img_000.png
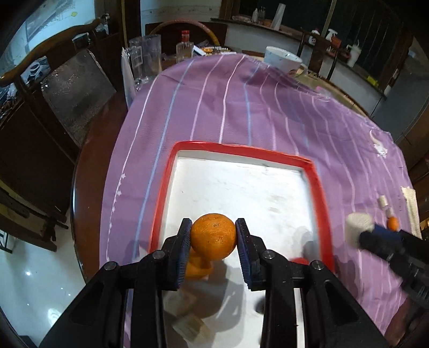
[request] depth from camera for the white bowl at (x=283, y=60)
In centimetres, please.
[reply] 29.3 centimeters
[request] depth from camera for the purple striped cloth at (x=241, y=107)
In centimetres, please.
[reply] 26.4 centimeters
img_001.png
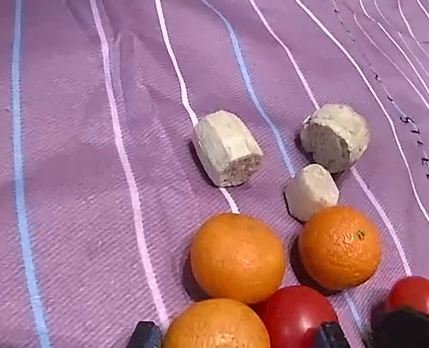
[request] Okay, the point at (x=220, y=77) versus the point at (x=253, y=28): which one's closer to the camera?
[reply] the point at (x=220, y=77)
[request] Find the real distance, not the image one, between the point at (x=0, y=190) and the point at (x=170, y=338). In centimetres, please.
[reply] 8.2 centimeters
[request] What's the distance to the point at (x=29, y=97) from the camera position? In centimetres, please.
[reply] 15.7 centimeters
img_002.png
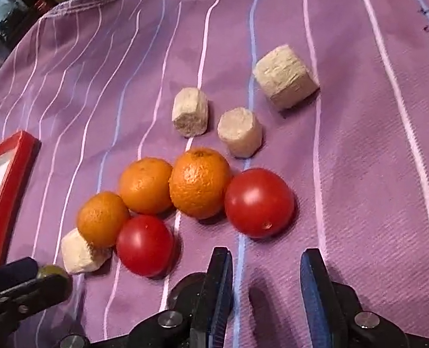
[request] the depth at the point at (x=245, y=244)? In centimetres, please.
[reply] 15.6 centimeters
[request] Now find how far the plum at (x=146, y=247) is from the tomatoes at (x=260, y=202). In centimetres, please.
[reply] 6.4 centimeters
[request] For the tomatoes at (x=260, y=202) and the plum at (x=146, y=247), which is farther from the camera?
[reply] the plum
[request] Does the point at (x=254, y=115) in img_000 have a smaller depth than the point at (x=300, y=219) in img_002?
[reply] nope
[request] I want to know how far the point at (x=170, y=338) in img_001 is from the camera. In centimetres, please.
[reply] 11.1 centimeters
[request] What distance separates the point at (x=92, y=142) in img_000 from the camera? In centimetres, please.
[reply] 26.7 centimeters
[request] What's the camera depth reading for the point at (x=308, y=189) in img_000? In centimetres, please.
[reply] 21.7 centimeters
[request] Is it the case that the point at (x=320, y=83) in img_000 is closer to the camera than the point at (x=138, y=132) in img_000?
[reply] nope
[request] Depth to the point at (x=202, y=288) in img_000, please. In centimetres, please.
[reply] 14.8 centimeters
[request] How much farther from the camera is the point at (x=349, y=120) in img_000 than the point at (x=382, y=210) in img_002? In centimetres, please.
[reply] 24.4 centimeters
